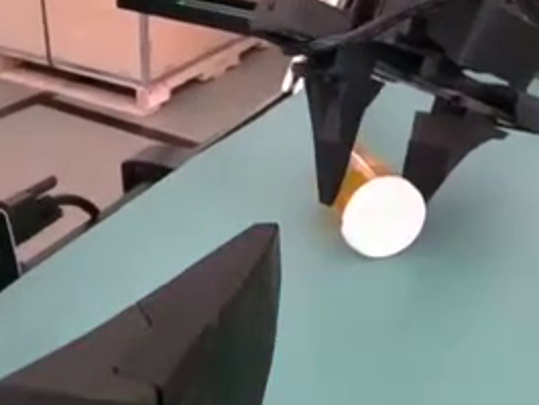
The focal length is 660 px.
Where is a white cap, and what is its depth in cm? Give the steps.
Location: (381, 220)
Edge pixels: (353, 247), (414, 186)
Size in pixels = √((414 − 353)² + (247 − 186)²) = 86 px
Real size ≈ 4.4 cm
Depth = focal length × real size / size in pixels = 660 × 4.4 / 86 = 33.8 cm
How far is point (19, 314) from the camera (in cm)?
28.4
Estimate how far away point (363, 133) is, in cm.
47.5
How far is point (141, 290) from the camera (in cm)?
30.5
